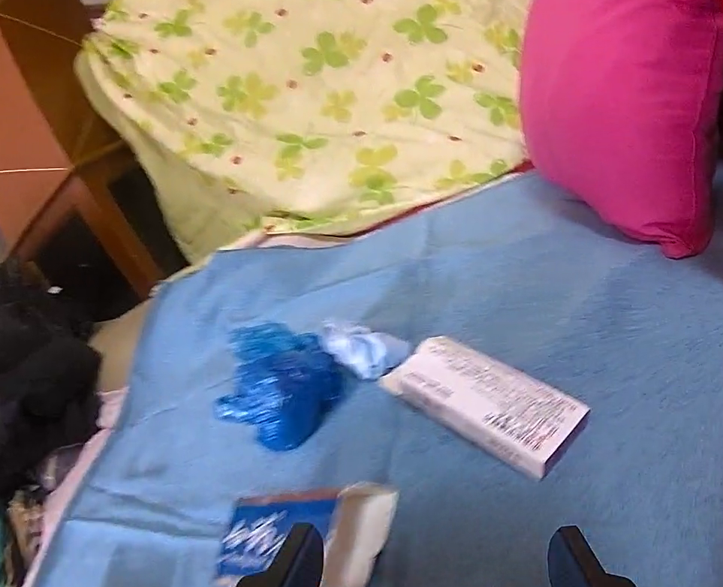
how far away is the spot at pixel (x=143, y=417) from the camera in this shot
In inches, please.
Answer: It's 22.8 inches away.
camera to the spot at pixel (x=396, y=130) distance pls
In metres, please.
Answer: The depth is 0.832 metres.
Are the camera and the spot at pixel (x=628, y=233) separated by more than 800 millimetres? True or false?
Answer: False.
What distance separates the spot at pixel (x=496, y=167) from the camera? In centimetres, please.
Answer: Its depth is about 73.9 centimetres.
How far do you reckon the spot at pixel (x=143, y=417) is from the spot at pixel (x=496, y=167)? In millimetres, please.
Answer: approx 666 millimetres
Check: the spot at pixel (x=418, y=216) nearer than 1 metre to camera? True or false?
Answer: True.
